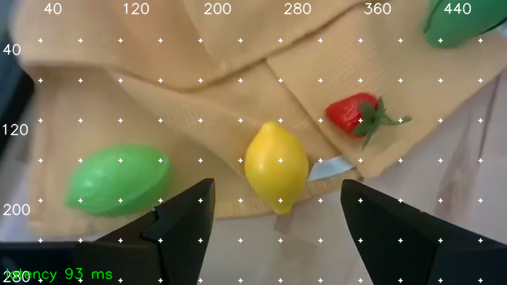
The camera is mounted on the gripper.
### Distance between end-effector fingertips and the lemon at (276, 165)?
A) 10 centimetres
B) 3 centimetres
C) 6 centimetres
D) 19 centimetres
C

